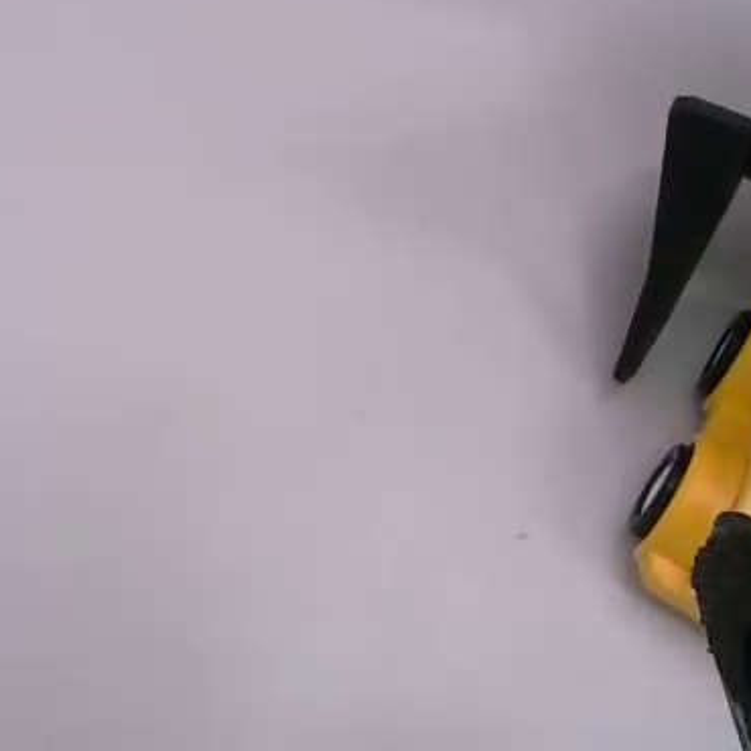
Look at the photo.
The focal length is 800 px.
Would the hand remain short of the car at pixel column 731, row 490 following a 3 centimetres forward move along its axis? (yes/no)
Yes.

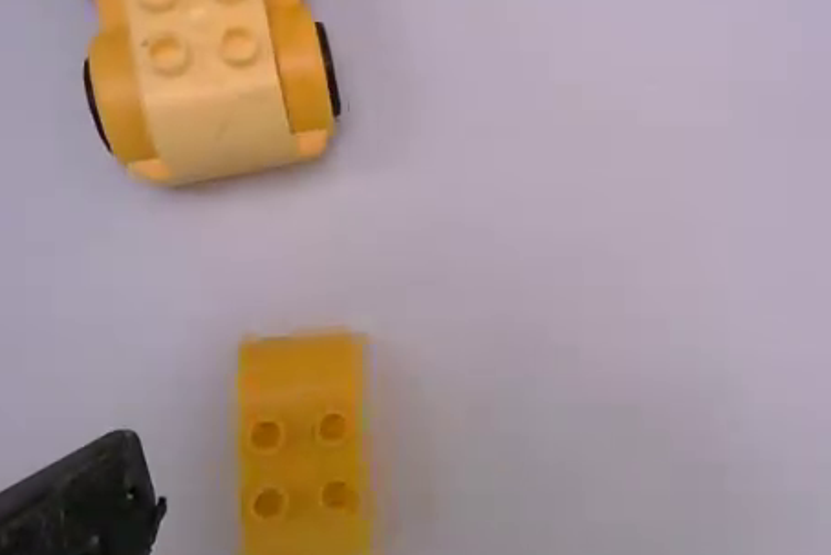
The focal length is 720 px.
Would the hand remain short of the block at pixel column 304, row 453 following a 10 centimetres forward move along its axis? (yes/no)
No.

